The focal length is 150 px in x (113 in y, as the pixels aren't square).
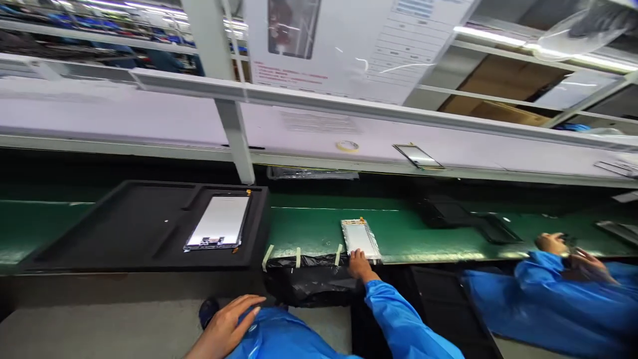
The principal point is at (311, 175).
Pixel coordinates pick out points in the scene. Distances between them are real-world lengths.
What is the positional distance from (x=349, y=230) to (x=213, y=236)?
49.11 inches

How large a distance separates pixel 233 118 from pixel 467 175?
2.916 feet

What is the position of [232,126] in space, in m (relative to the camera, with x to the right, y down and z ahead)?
(-0.186, -0.154, 0.364)

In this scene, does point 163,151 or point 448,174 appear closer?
point 163,151

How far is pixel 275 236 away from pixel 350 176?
0.646 meters

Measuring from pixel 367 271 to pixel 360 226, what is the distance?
0.299 metres

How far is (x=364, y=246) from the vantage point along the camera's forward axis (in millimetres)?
720

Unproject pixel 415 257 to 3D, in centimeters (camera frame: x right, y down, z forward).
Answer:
(50.6, 52.2, 75.1)

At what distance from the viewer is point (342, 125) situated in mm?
786

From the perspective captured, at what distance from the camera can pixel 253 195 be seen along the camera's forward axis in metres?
0.525

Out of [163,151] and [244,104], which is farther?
[244,104]

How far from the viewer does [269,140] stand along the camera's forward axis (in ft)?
2.117

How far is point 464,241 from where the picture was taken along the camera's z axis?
87.6 cm

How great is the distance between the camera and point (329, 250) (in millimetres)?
714

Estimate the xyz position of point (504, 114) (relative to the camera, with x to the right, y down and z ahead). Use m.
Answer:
(2.276, -0.963, 1.820)

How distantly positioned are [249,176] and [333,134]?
47.2 cm

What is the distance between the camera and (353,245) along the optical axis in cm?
72.0

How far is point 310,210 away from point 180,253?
587 millimetres

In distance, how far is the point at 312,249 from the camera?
2.318ft

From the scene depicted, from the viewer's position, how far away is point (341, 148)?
0.615 metres
